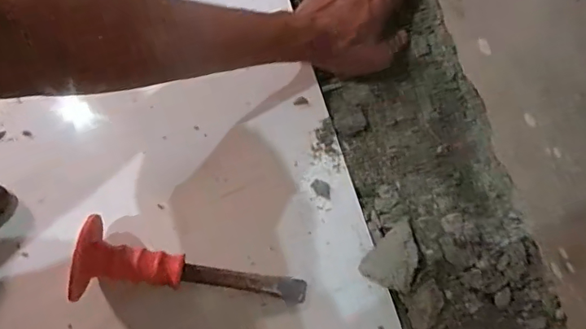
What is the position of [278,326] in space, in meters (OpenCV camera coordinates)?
(-0.013, 0.150, 0.437)

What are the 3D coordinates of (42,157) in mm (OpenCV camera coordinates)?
(-257, -7, 485)

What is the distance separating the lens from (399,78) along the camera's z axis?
505 mm

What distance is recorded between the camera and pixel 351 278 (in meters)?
0.441

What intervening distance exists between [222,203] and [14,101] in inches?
9.79

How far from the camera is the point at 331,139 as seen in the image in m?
0.477

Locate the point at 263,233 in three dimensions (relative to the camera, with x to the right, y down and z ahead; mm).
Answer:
(-29, 67, 461)

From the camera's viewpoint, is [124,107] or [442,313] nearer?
[442,313]

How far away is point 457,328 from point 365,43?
280 mm

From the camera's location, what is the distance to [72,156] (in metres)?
0.486

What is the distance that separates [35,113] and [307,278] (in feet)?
1.083

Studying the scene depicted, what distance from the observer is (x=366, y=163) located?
1.578 ft

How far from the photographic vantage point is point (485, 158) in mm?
497

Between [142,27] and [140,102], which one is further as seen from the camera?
[140,102]

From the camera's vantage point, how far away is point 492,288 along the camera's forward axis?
0.448 meters

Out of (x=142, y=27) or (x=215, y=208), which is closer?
(x=142, y=27)

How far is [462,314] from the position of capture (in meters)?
0.443

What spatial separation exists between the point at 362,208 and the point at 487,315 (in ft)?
0.502

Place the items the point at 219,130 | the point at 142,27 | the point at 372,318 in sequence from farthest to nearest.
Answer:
the point at 219,130 > the point at 372,318 > the point at 142,27

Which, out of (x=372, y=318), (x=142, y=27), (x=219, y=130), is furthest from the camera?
(x=219, y=130)

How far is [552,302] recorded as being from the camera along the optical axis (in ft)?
1.462

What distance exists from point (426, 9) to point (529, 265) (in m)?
0.296

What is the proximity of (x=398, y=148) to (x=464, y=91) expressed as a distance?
103mm
